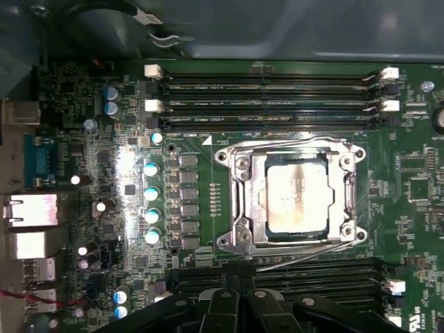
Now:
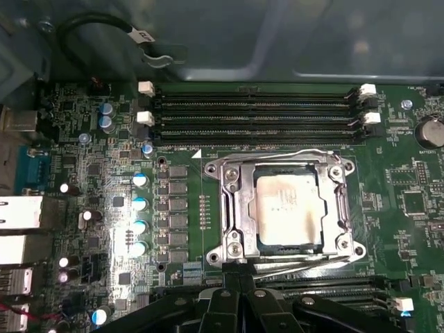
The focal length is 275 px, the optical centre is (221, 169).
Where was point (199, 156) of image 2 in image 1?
[209, 143]
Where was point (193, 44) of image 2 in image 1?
[204, 24]
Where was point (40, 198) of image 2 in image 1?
[54, 196]
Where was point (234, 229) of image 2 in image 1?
[243, 216]
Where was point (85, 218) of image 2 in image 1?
[99, 209]
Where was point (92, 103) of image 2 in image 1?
[95, 85]
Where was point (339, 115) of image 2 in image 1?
[356, 99]
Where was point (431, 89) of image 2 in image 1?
out of view
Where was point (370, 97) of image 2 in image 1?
[391, 83]
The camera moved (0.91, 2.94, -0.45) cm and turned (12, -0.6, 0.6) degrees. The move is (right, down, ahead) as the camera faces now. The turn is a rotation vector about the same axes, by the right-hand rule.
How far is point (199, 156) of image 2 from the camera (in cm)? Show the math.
Same point in image 1: (209, 143)
Lens distortion: small
Without the rotation = (209, 143) rotated by (-12, 0.6, -0.6) degrees = (212, 201)
Disparity in y = 201 - 156 = 45 px
Pixels from centre = 201 - 169 = 32 px
Depth = (focal length · move down - pixels from centre · move ahead) / disparity = (275 · 2.94 - 32 · (-0.45)) / 45 = (808.5 - (-14.4)) / 45 = 822.9 / 45 = 18.3 cm
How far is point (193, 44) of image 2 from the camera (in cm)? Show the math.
Same point in image 1: (204, 24)
Lens distortion: small
Without the rotation = (204, 24) rotated by (-12, 0.6, -0.6) degrees = (207, 91)
Disparity in y = 91 - 44 = 47 px
Pixels from centre = 91 - 169 = -78 px
Depth = (focal length · move down - pixels from centre · move ahead) / disparity = (275 · 2.94 - (-78) · (-0.45)) / 47 = (808.5 - 35.1) / 47 = 773.4 / 47 = 16.5 cm
